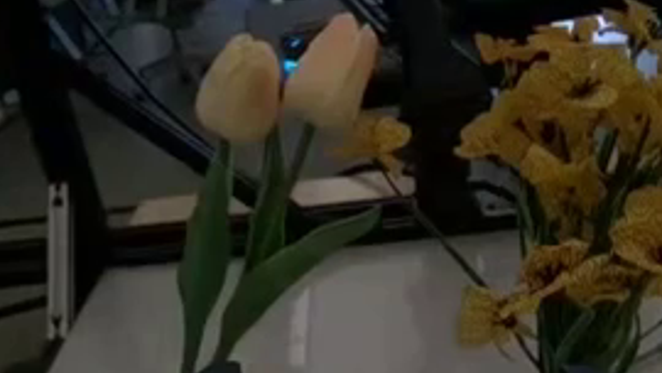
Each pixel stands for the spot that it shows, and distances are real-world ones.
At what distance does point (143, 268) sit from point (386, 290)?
10.14 inches

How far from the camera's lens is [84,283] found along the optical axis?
0.771 meters

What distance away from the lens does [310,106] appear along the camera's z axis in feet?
1.008

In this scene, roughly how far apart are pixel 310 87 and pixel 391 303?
0.406 metres

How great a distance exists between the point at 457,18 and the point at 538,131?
3.022ft

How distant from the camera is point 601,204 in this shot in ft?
0.911

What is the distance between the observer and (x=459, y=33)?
118.3cm

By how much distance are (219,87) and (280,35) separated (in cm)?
101.1

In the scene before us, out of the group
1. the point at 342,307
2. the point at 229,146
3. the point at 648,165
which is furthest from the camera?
the point at 342,307

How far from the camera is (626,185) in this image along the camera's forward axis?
275mm

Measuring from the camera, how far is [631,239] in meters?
0.238

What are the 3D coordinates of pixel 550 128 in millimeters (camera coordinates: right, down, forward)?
(80, -20, 290)

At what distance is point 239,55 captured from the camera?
0.318 meters

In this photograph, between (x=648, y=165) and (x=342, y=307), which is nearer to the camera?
(x=648, y=165)

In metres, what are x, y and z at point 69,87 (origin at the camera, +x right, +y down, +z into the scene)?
(-0.238, -0.089, 0.728)

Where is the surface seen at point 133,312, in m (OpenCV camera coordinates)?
(-0.182, 0.117, 0.720)

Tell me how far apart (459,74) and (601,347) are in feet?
1.540

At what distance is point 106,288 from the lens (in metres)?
0.769

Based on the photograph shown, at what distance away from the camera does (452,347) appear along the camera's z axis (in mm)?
614

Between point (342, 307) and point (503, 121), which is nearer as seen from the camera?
point (503, 121)

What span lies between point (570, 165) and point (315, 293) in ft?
1.496

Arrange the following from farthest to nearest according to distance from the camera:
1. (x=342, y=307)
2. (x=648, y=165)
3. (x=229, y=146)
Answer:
(x=342, y=307), (x=229, y=146), (x=648, y=165)
